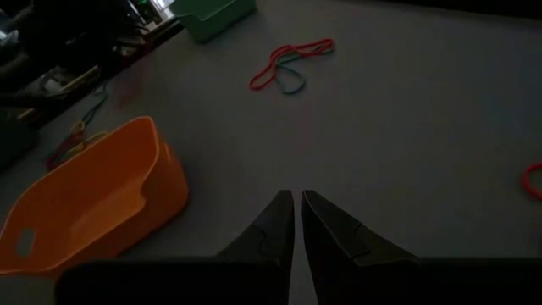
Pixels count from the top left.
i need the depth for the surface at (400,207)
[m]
0.181 meters, roughly.

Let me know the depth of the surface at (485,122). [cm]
That's 19.7 centimeters.

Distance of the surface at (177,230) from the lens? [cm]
Roughly 24.3 centimeters from the viewpoint.

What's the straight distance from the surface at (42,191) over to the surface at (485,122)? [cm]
~39.9 centimeters

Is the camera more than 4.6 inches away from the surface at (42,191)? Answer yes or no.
Yes

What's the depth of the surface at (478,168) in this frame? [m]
0.178 meters.

